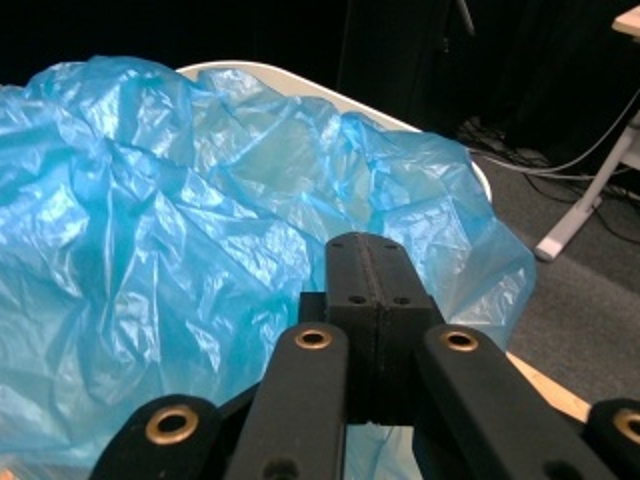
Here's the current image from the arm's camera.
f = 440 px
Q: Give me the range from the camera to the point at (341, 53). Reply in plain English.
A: It's roughly 1.38 m from the lens.
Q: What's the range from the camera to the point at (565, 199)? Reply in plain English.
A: Looks like 1.72 m.
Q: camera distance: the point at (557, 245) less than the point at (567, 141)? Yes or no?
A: Yes.
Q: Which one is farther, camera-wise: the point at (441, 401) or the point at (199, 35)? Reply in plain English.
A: The point at (199, 35) is further away.
